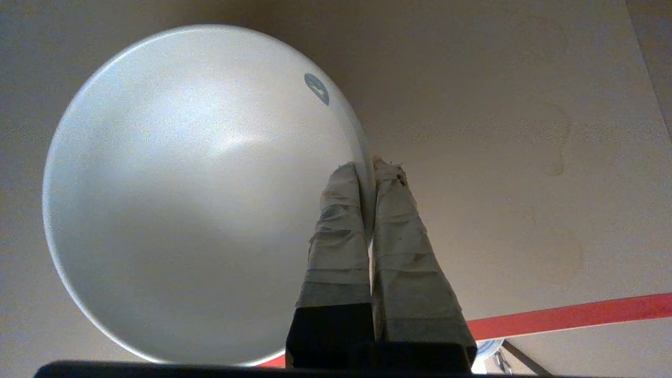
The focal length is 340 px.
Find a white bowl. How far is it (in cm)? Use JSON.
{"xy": [203, 138], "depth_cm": 15.5}
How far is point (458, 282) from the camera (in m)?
0.161
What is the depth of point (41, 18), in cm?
20.5
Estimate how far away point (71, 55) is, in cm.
20.0
